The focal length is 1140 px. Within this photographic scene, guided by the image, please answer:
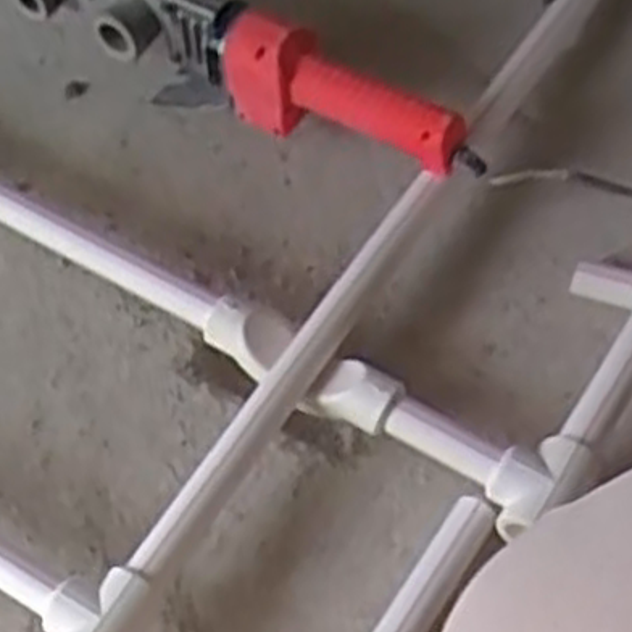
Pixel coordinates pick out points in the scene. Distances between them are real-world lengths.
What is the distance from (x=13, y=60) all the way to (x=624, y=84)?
459 millimetres

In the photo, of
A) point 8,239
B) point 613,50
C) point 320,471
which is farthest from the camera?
point 613,50

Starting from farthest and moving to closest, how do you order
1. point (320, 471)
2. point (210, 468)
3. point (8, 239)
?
1. point (8, 239)
2. point (320, 471)
3. point (210, 468)

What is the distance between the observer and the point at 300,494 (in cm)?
70.5

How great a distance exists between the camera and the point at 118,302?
0.766m

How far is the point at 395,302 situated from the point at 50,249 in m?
0.235

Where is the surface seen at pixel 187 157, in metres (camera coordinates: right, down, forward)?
(-0.093, -0.114, 0.834)

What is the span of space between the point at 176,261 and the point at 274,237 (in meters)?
0.073

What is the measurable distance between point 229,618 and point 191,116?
377mm

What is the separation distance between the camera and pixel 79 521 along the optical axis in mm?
687

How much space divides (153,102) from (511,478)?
15.39 inches

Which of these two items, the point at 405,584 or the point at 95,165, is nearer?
the point at 405,584

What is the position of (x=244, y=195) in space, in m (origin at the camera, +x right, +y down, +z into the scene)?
(-0.052, -0.085, 0.824)

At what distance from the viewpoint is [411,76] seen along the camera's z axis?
35.20 inches

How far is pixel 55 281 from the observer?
30.85 inches

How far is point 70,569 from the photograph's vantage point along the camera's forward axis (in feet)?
2.175

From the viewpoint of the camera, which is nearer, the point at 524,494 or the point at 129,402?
the point at 524,494

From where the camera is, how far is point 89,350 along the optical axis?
0.755 m

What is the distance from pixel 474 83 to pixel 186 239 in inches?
10.01

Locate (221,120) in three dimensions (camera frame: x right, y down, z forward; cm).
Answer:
(-7.0, -14.2, 84.8)

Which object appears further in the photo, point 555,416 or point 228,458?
point 555,416

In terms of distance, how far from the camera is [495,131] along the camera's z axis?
838 mm

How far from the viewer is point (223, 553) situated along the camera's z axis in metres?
0.677
